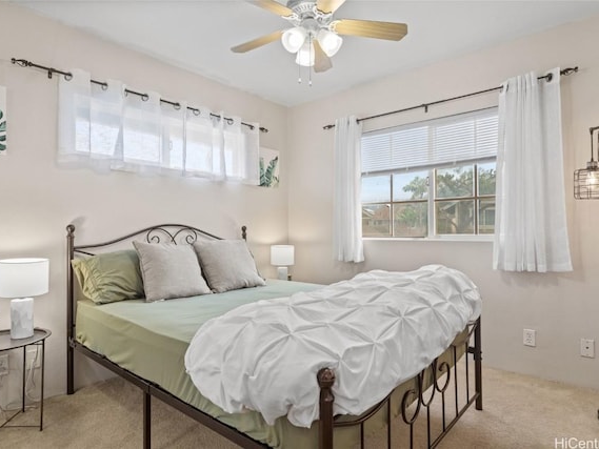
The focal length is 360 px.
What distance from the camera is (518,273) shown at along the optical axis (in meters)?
2.92

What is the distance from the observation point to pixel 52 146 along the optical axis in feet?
8.72

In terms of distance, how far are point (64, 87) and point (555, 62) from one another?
369 cm

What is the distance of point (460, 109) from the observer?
3.23 m

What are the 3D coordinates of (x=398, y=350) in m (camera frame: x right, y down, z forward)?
(0.36, 0.46, 1.33)

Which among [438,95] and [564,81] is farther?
[438,95]

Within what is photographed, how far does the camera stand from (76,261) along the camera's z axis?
262cm

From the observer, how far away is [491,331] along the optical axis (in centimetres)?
308

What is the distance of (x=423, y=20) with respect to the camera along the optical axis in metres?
2.67

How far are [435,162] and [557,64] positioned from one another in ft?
3.77

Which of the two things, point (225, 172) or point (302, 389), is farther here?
point (225, 172)

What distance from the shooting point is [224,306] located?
228 cm

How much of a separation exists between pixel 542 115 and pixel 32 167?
3759 millimetres

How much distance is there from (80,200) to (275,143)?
2.27m

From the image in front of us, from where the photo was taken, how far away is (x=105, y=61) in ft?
9.70

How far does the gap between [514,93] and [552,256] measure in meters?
1.30

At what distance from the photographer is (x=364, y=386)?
1.14 meters

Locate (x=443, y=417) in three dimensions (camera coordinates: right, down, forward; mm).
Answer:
(757, 1016, 1899)

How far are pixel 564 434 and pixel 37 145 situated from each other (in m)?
3.81

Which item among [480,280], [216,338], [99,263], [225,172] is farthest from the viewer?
[225,172]

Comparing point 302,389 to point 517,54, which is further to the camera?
point 517,54

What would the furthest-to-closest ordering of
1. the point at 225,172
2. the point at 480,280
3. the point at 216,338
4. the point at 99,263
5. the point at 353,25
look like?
1. the point at 225,172
2. the point at 480,280
3. the point at 99,263
4. the point at 353,25
5. the point at 216,338

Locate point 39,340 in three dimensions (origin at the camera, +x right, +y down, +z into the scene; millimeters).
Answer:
(-1538, 685, 2175)
